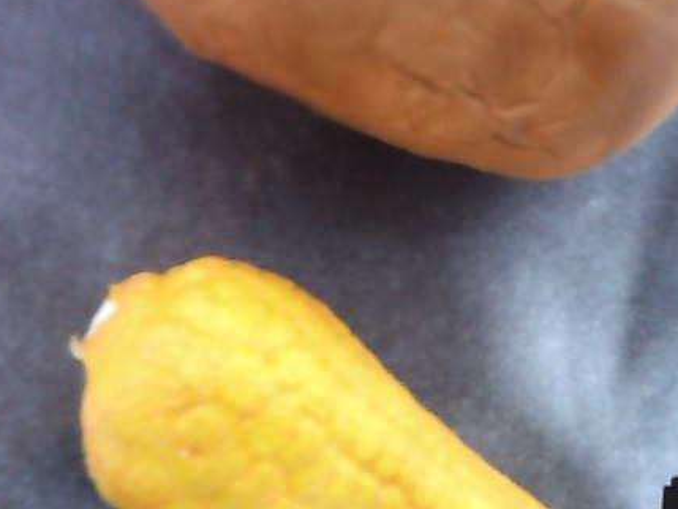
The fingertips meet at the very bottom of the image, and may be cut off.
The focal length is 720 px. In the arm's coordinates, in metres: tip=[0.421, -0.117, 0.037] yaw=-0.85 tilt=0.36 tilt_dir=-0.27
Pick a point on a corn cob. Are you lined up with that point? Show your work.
Corn cob: at (351, 503)
Spot straight below the gripper: (424, 505)
Gap right in the picture ≈ -0.016 m
Gap up in the picture ≈ 0.009 m
Picture right, in the arm's axes = (cos(yaw), sin(yaw)) = (cos(-0.85), sin(-0.85)) = (0.660, -0.751)
Picture up, in the arm's axes = (-sin(yaw), cos(yaw)) = (0.751, 0.660)
Move = gap right × picture right + gap up × picture up = -0.016 × (0.660, -0.751) + 0.009 × (0.751, 0.660) = (-0.004, 0.018) m
New position = tip + move = (0.421, -0.117) + (-0.004, 0.018) = (0.417, -0.099) m
Distance to move = √((-0.004)² + 0.018²) = 0.018 m
Lined up (within 0.02 m)? 0.018 < 0.02, so yes
